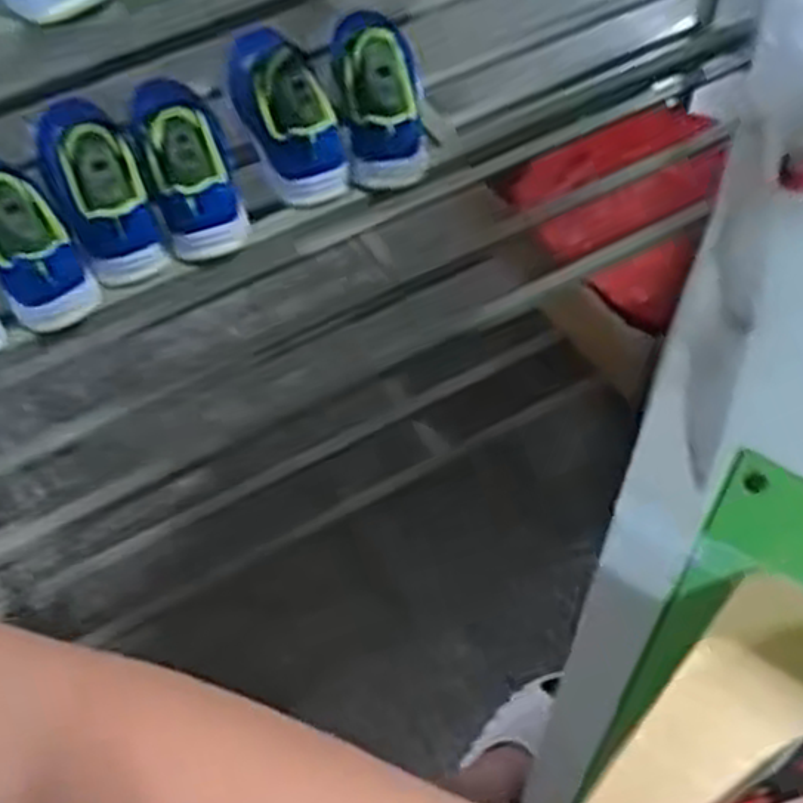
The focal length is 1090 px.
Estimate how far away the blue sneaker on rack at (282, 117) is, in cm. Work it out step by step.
Edge pixels: (245, 31), (330, 200)
Actual span ≈ 15.8 cm
Span in the image = √((330 - 245)² + (200 - 31)²) = 189 px
Distance from the camera = focal length · actual span / span in the image = 1090 · 15.8 / 189 = 91.1 cm
